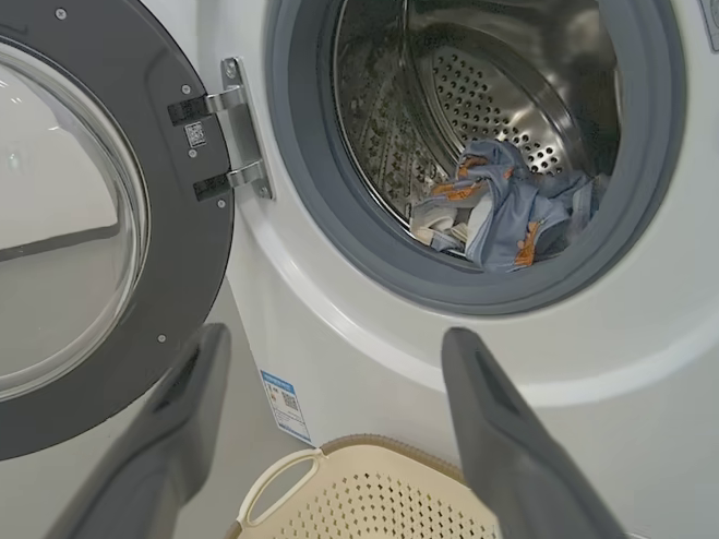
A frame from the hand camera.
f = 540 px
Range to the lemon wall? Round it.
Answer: I'd need a view that shows the lemon wall, and this one doesn't.
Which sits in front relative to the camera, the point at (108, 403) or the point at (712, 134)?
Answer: The point at (712, 134), it seems.
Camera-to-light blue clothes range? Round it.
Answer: It's 48 centimetres away.
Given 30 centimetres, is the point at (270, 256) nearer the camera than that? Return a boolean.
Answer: false
